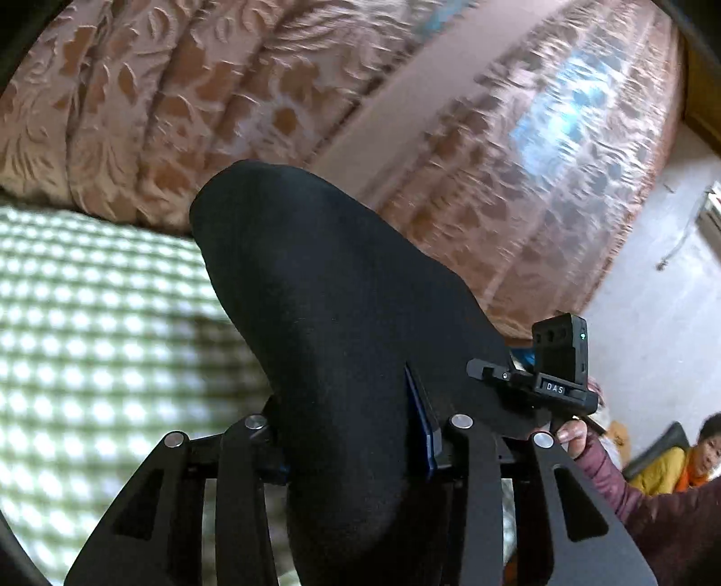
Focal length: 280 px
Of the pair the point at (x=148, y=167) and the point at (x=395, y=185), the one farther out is the point at (x=395, y=185).
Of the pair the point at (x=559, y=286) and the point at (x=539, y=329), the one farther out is the point at (x=559, y=286).
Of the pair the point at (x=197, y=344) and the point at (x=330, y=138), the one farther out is the point at (x=330, y=138).
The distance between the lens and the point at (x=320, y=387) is 3 in.
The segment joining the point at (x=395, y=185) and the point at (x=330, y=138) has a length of 6 in.
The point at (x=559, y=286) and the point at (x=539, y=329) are 15 in apart.
